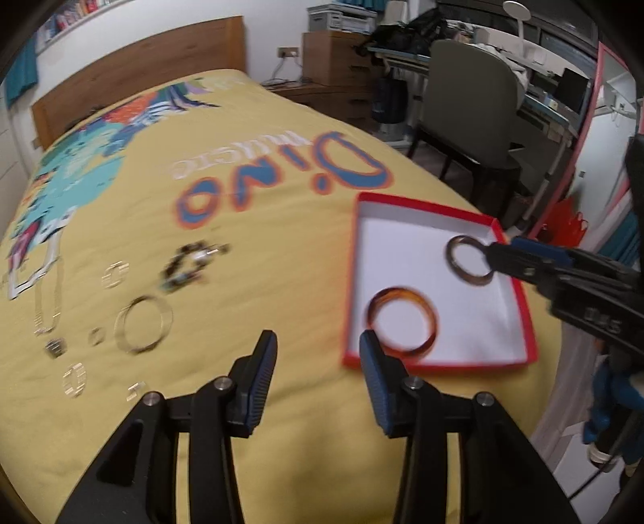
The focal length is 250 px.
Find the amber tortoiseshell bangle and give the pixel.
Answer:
[403, 321]

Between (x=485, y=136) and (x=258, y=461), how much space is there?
0.998 metres

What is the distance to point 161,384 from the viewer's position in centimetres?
17.7

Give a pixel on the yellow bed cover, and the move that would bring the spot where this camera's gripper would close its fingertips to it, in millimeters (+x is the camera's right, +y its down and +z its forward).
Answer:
[282, 225], offset (-44, -91, 168)

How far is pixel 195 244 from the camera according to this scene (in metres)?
0.275

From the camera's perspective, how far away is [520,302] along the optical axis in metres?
0.204

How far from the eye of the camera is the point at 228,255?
0.268m

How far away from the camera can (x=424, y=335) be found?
0.718 feet

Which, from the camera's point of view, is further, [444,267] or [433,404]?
[444,267]

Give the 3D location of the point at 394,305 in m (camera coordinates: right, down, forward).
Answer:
(0.077, 0.034, 0.240)

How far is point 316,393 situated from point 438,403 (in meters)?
0.142

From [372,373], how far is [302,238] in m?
0.214

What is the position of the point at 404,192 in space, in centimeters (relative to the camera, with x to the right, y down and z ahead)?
(13.4, -12.3, 35.6)

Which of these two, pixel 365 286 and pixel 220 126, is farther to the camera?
pixel 220 126

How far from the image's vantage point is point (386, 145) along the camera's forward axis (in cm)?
51.4

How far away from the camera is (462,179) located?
1357mm

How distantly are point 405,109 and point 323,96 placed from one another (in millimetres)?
573

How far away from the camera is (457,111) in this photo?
65.9 cm

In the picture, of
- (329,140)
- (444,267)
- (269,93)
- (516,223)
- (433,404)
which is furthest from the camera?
(516,223)
